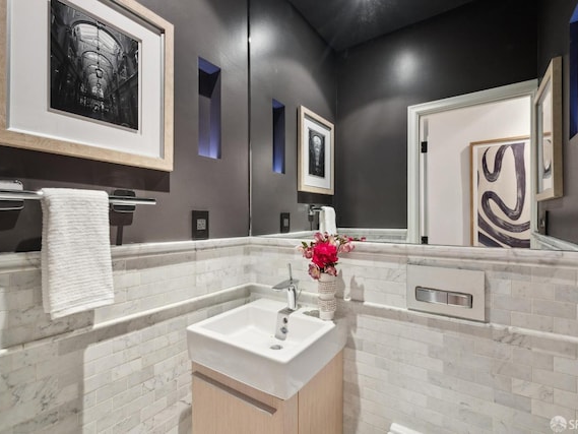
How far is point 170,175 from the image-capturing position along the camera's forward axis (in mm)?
1248

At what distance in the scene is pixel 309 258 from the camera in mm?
1235

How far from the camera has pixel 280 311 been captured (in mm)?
1314

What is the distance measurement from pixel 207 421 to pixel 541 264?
4.32 ft

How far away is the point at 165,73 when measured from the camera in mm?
1202

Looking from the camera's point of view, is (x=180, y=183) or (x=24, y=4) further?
(x=180, y=183)

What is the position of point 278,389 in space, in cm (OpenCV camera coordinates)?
(-3, 56, 89)

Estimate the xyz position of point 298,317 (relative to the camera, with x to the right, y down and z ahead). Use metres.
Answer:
(0.04, 0.45, 1.24)

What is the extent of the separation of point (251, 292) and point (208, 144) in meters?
0.86

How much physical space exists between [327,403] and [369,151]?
3.55 feet

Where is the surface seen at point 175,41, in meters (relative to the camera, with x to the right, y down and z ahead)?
(-0.52, -0.80, 1.26)

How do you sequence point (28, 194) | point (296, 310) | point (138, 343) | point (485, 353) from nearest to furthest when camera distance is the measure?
point (28, 194), point (485, 353), point (138, 343), point (296, 310)

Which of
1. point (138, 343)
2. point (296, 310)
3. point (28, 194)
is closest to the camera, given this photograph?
point (28, 194)

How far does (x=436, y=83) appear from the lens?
1.09 m

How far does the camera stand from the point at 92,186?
1022 millimetres

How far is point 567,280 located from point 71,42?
1787 mm

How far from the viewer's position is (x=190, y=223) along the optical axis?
1.32m

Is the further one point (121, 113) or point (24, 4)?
point (121, 113)

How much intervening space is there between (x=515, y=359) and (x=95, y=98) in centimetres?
172

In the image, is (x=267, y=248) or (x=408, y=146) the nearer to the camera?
(x=408, y=146)

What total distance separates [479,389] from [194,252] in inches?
49.5

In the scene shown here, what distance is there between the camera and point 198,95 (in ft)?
4.57

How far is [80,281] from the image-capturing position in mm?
878
